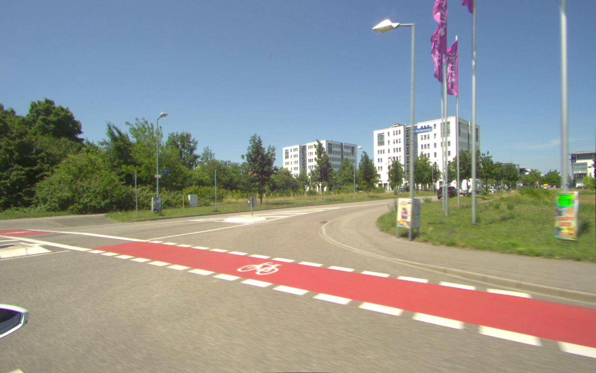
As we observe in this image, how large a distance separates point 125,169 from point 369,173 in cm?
3121

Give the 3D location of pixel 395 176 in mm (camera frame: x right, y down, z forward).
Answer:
(16598, -2534, 52122)

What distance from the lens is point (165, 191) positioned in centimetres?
2937

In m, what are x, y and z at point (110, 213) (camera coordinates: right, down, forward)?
(-13.43, 1.44, 21.73)

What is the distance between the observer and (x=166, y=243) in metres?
9.21

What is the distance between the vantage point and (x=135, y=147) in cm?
3463

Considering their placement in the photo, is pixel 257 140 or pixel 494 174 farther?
pixel 494 174

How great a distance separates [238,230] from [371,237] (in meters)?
5.29

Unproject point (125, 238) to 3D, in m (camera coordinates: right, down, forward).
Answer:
(-5.96, 1.52, 10.50)

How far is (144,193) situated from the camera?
26886 millimetres

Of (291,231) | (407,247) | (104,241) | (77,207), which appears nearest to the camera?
(407,247)

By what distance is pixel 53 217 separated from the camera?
20.4 m

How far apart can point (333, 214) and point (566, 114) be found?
13177mm

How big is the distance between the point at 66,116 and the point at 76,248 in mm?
34899

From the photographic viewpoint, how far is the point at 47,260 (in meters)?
6.98

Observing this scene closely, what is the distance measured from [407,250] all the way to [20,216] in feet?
82.9

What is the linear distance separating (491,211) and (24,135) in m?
38.0

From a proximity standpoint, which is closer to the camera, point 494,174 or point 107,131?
point 107,131

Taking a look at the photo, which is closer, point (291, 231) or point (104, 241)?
point (104, 241)

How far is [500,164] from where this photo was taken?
50899 millimetres

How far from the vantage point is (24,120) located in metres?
27.4

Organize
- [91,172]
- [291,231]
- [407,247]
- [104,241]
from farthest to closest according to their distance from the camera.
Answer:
[91,172] > [291,231] > [104,241] > [407,247]

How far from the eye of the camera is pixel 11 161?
85.0 ft
